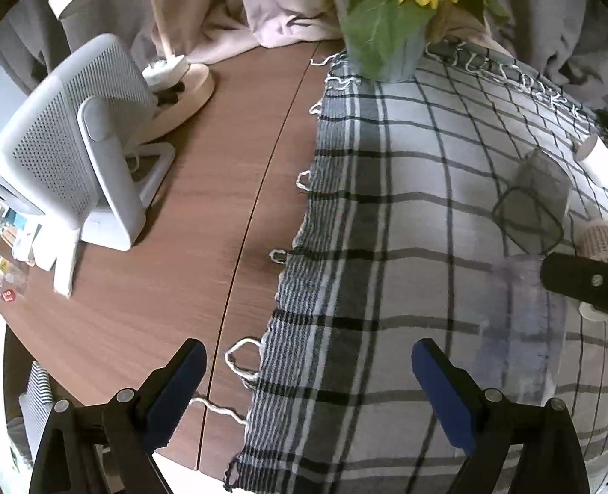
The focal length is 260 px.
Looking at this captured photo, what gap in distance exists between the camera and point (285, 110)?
291 mm

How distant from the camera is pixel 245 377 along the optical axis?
0.172m

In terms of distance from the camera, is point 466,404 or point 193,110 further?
point 193,110

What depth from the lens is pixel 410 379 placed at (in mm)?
158

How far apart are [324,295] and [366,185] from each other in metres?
0.104

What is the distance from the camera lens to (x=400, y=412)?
0.149m

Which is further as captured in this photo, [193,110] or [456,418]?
[193,110]

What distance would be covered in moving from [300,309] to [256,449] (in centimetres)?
11.5

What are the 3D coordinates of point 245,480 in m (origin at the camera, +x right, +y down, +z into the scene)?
(-0.047, 0.177, 0.138)

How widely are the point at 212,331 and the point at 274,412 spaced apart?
0.079 meters

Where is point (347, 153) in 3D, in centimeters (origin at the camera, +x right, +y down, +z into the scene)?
(4.1, -9.1, 24.2)

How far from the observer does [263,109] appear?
296 millimetres

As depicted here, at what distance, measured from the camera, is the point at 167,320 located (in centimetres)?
19.9

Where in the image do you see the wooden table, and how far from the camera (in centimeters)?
(192, 234), 23.0 centimeters

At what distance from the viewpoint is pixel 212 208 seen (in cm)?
24.0

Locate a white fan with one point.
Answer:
(64, 149)

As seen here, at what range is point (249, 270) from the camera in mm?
210

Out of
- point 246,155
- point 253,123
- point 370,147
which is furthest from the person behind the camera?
point 253,123

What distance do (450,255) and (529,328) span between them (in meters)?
0.104
